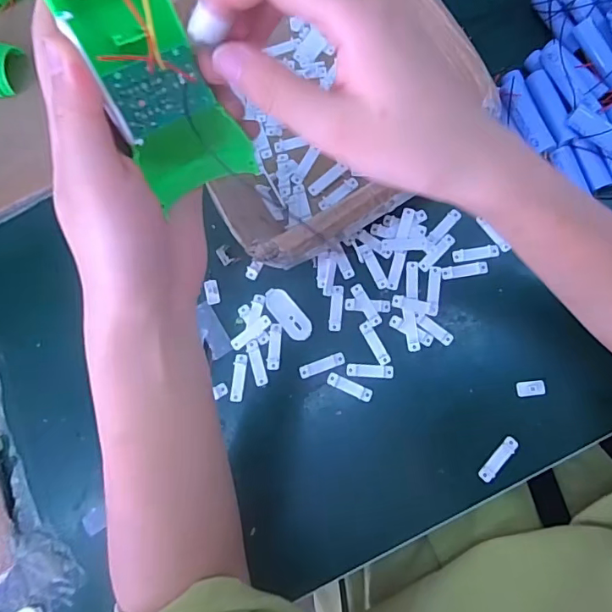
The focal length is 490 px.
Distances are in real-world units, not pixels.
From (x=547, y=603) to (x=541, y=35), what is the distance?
0.44 meters

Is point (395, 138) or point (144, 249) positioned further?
point (144, 249)

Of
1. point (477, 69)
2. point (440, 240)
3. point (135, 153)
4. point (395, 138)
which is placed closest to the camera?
point (395, 138)

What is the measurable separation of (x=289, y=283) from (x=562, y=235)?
24.4 cm

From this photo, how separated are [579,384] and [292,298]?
23.4cm

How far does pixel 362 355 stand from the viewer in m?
0.40

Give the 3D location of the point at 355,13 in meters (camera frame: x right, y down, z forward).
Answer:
(0.017, -0.101, 0.158)

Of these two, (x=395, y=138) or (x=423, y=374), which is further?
(x=423, y=374)

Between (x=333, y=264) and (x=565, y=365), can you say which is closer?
(x=565, y=365)

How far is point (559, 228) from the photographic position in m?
0.21

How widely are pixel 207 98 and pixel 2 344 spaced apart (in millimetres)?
370

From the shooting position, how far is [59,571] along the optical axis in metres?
0.43

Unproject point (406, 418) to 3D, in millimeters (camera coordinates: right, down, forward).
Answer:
(82, 86, 385)

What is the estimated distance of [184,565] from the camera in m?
0.32

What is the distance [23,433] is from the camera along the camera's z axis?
465mm

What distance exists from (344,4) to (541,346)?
299mm

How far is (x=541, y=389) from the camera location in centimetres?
35.9

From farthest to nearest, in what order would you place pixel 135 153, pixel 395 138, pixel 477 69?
pixel 477 69 → pixel 135 153 → pixel 395 138

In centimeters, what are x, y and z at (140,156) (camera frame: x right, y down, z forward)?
(-6.8, -6.4, 21.2)

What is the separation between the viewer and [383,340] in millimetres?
394

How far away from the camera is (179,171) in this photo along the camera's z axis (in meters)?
0.24

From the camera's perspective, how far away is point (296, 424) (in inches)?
15.97

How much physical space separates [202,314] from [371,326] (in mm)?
143
